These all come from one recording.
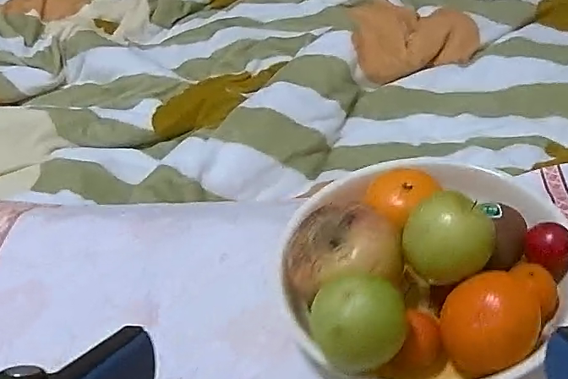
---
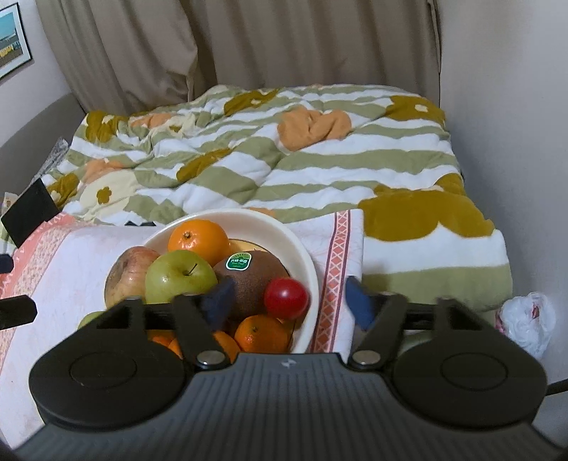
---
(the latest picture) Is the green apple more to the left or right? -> left
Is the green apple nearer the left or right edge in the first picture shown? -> right
